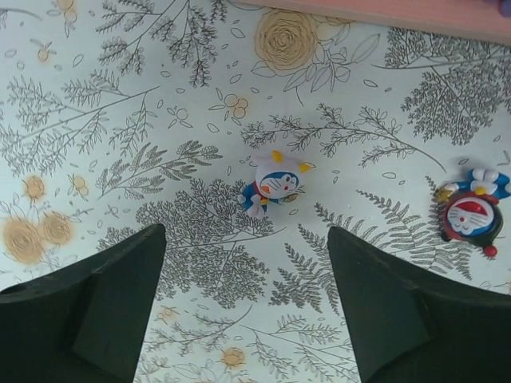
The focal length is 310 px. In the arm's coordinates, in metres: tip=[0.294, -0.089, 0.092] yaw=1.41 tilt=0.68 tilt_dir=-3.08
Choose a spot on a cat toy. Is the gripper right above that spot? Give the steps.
Cat toy: at (275, 185)
Spot straight below the gripper: (263, 202)
Error right in the image ≈ 0.009 m
Error up in the image ≈ 0.015 m
Image right, in the arm's axes = (cos(yaw), sin(yaw)) = (cos(1.41), sin(1.41)) = (0.160, 0.987)
Image up, in the arm's axes = (-sin(yaw), cos(yaw)) = (-0.987, 0.160)
Move = error right × image right + error up × image up = 0.009 × (0.160, 0.987) + 0.015 × (-0.987, 0.160) = (-0.013, 0.011) m
Goal = tip + move = (0.294, -0.089) + (-0.013, 0.011) = (0.281, -0.078) m
Distance to move = √((-0.013)² + 0.011²) = 0.017 m
Lined up (within 0.02 m)? 0.017 < 0.02, so yes
